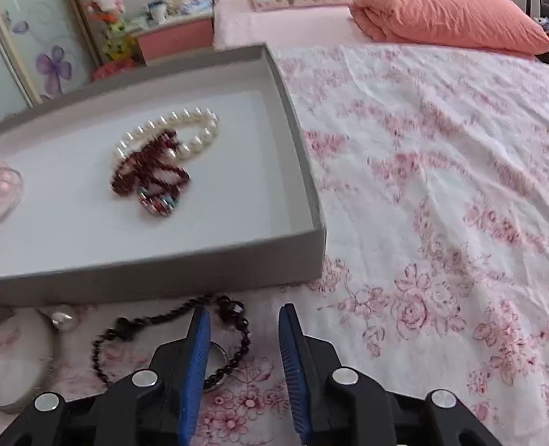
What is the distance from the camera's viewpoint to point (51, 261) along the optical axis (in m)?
0.163

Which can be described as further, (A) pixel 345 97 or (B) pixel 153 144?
(A) pixel 345 97

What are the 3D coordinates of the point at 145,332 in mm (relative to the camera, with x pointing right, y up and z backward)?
(-57, -49, -133)

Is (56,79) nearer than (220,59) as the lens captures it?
No

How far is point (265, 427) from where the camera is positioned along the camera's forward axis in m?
0.105

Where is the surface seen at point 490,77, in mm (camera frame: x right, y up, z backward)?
(231, 153, -267)

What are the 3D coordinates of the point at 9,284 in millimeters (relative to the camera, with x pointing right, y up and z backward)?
(-126, -29, -118)

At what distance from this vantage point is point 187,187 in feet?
0.618

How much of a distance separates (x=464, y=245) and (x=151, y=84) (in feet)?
0.882

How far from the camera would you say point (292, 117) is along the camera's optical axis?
0.172m

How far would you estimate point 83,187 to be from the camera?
202 millimetres

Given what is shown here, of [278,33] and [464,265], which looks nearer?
[464,265]

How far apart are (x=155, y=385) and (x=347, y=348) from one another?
0.259 ft

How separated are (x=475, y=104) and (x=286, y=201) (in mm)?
200

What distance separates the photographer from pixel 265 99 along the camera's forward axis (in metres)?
0.240

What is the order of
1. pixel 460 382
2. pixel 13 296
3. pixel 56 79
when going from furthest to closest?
1. pixel 56 79
2. pixel 13 296
3. pixel 460 382

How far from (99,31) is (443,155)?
218.7cm

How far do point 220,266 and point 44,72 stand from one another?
1.810m

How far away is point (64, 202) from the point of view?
0.639 ft

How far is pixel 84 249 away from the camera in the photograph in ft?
0.544

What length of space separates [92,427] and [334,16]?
5.206 ft

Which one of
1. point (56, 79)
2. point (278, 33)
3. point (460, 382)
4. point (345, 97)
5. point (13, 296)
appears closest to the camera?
point (460, 382)

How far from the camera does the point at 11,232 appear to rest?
0.598 ft
